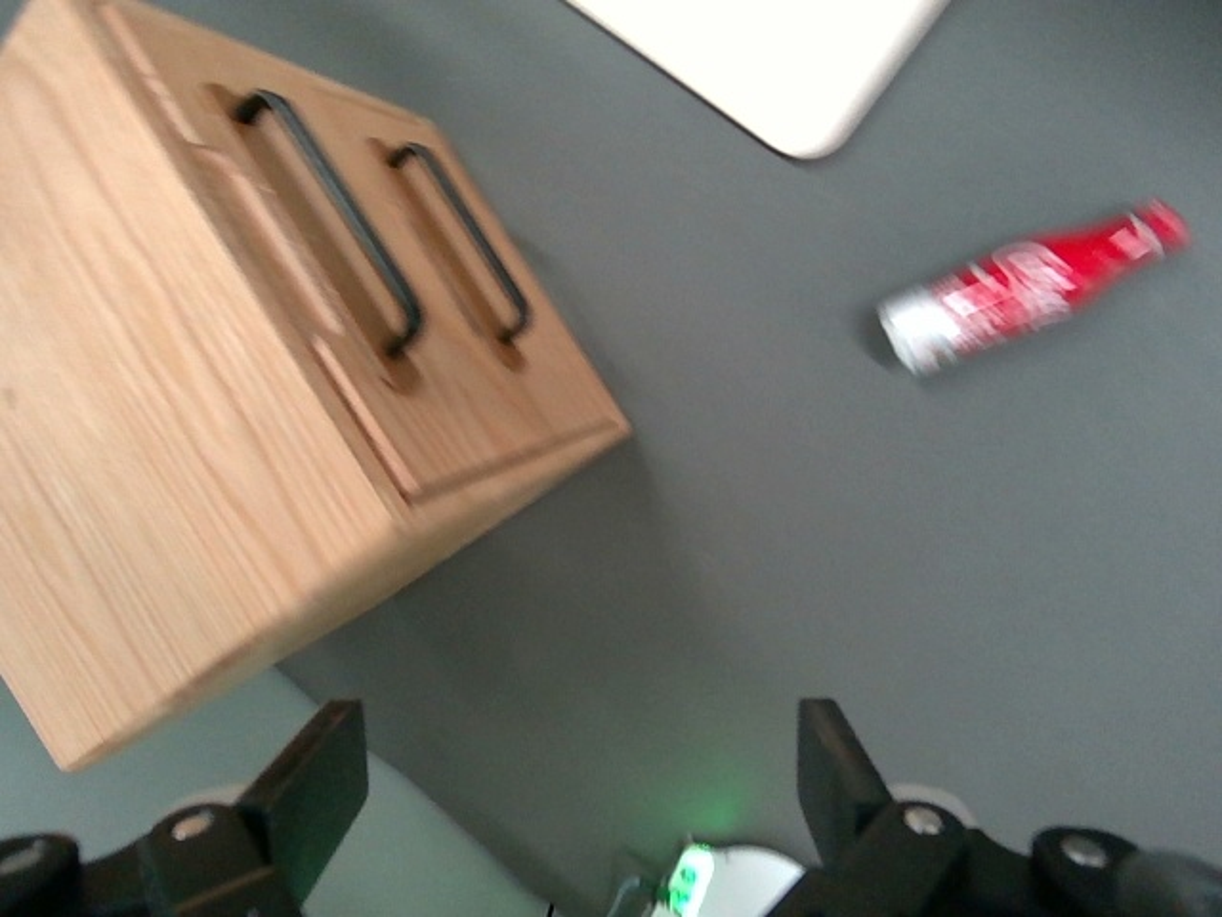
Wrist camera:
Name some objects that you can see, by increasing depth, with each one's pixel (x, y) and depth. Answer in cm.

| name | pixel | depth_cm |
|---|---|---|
| wooden cabinet | [272, 356] | 35.8 |
| red bottle | [1024, 287] | 51.2 |
| white board | [799, 75] | 55.9 |

